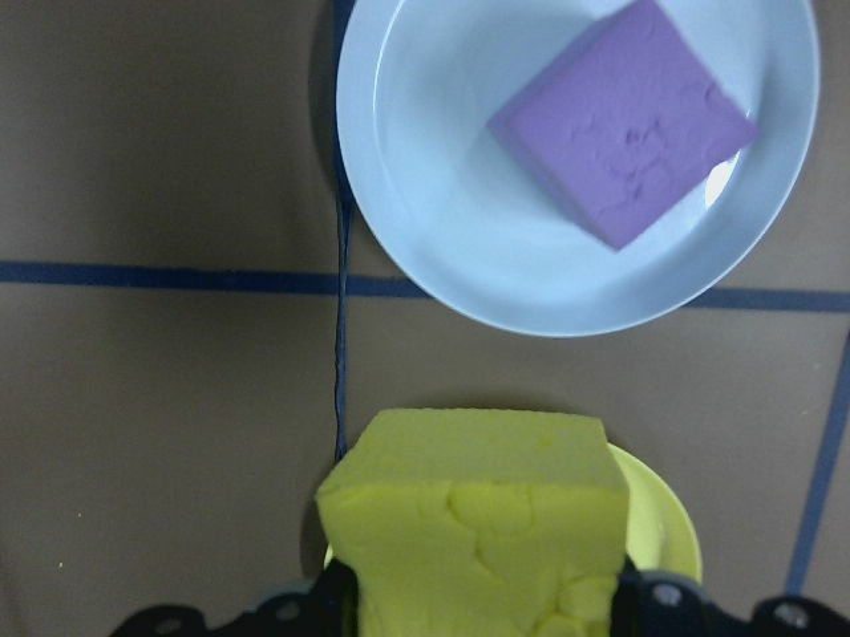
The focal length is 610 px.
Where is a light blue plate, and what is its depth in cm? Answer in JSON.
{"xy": [440, 224], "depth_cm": 27.8}
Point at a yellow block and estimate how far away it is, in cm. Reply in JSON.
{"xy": [482, 524], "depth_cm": 11.8}
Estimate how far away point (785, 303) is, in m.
0.296
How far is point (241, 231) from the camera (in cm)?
28.4
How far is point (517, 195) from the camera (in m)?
0.275
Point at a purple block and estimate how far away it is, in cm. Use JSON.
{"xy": [620, 122], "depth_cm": 21.3}
